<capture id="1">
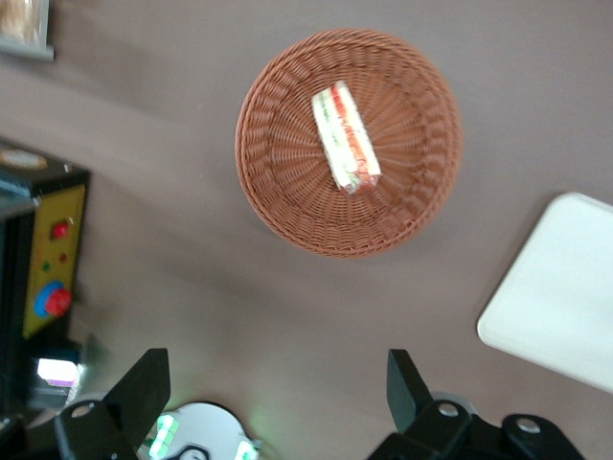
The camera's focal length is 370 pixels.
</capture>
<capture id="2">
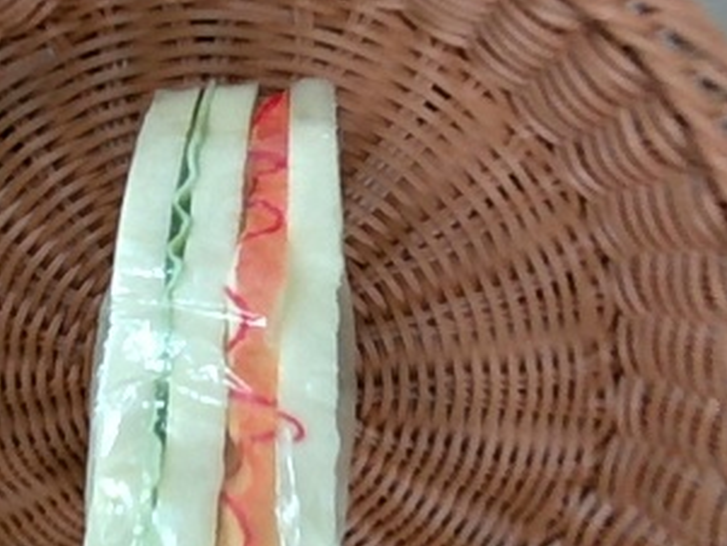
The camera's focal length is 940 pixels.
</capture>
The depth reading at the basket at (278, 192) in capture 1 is 55.2cm.
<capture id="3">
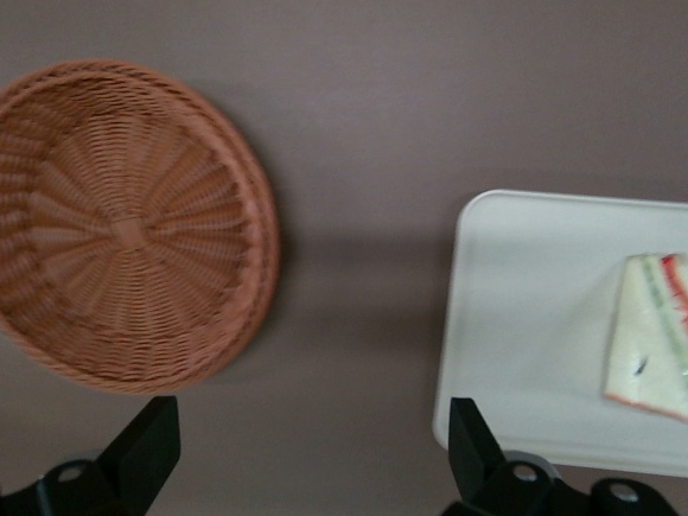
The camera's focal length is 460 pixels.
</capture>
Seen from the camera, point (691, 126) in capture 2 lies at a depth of 21.3cm.
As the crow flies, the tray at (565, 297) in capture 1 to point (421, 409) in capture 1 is 59.9cm.
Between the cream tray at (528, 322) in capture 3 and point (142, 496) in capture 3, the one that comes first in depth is point (142, 496) in capture 3.
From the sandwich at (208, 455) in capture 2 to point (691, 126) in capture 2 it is 12.5cm.
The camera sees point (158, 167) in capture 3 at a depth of 42.5cm.
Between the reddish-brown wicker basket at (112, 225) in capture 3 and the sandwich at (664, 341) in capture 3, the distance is 50.9cm.
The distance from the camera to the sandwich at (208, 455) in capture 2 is 18.1cm.
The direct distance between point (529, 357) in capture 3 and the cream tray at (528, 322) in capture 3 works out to 3.7cm.
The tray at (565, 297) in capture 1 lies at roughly 58.0cm from the camera.
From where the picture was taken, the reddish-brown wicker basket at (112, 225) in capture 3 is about 44.2cm away.
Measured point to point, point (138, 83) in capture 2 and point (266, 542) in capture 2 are 13.2cm apart.
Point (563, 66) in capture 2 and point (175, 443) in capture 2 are 12.5cm apart.
